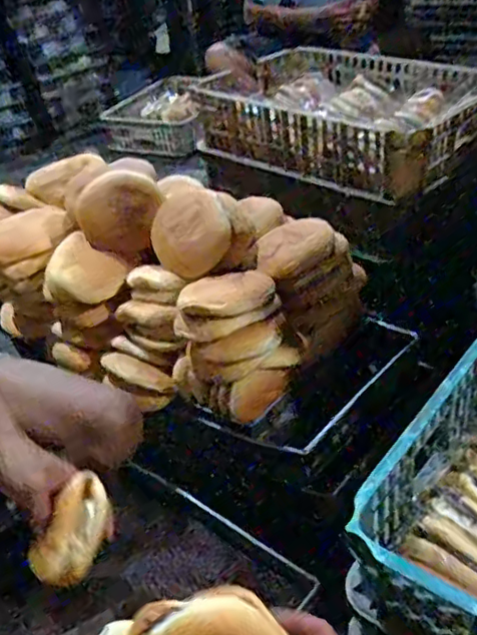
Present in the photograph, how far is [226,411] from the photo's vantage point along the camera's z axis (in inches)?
36.73

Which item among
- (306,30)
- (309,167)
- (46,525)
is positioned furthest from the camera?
(306,30)

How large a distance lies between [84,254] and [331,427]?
1.638 feet

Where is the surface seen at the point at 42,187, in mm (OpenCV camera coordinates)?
(-415, -270, 1349)

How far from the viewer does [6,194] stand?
122.8cm

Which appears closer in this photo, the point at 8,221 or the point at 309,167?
the point at 8,221

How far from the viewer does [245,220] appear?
3.400 feet

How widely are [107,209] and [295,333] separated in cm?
40.4

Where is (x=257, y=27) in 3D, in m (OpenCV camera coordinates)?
(0.073, -1.085, 2.452)

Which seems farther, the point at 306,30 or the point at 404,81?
the point at 306,30

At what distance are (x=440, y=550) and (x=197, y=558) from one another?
0.292 meters

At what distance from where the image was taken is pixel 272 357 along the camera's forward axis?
950mm

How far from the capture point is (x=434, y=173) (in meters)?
1.206

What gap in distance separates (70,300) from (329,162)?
58.6 centimetres

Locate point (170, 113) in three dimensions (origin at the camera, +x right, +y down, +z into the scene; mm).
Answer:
(-295, -886, 2820)

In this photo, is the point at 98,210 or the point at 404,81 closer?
the point at 98,210

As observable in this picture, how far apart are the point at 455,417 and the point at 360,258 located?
2.036 feet

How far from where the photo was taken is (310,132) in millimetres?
1260

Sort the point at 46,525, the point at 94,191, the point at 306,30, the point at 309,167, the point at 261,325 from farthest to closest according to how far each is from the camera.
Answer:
1. the point at 306,30
2. the point at 309,167
3. the point at 94,191
4. the point at 261,325
5. the point at 46,525

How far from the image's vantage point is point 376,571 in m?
0.584

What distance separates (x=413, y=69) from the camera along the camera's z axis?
1528 mm

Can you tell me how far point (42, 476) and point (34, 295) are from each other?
1.776 feet

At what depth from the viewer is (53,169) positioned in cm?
135.0
